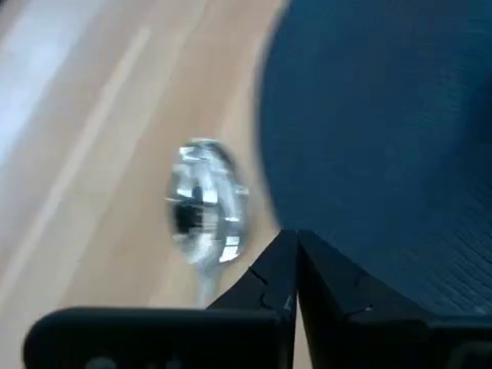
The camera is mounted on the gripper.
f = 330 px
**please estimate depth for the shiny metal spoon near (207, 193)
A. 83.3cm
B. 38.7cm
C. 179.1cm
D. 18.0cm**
D

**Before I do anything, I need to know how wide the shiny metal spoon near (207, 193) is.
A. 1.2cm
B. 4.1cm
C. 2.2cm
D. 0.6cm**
B

